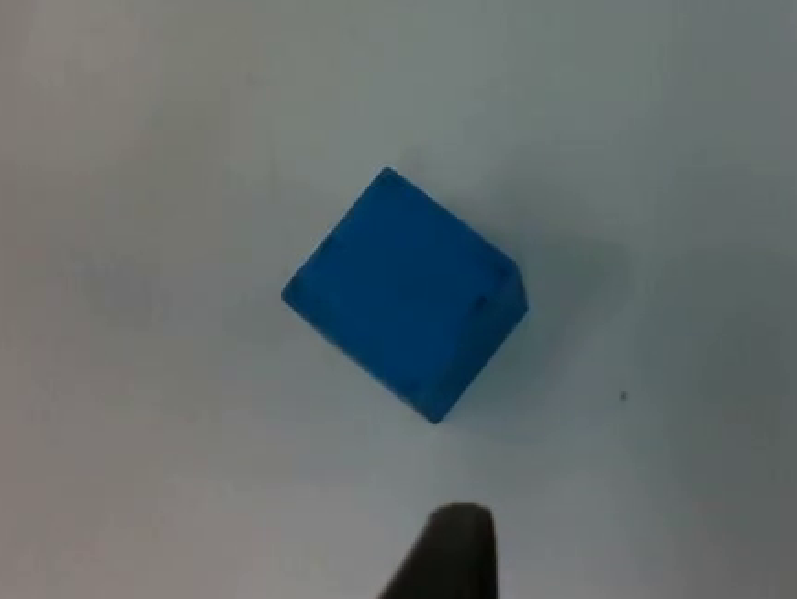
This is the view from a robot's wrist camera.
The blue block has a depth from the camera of thirteen inches.
